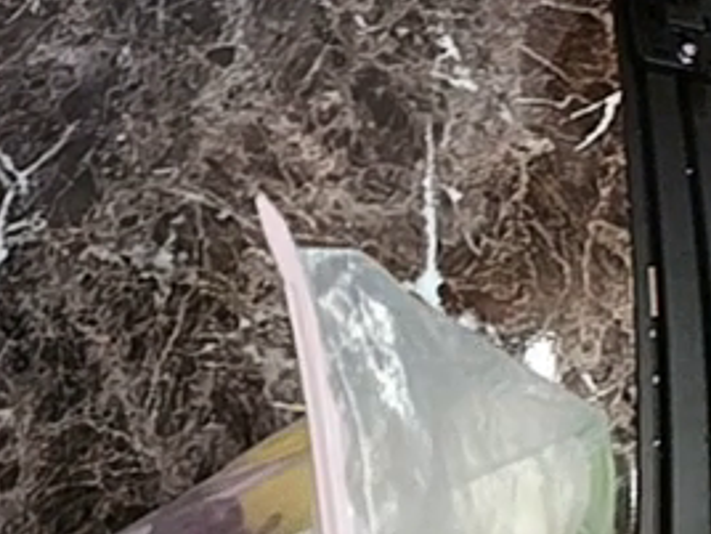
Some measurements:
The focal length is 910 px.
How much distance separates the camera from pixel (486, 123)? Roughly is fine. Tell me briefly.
Roughly 512 millimeters from the viewpoint.
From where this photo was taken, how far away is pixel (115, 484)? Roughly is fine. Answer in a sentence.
Pixel (115, 484) sits about 391 millimeters away.
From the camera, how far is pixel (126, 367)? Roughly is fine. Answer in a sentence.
It's about 417 millimeters away.
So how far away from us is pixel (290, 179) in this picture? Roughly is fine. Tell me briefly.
Roughly 476 millimeters from the viewpoint.
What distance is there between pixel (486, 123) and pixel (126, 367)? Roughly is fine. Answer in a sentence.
It's about 243 millimeters.
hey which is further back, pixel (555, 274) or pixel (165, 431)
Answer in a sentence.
Pixel (555, 274) lies farther out.
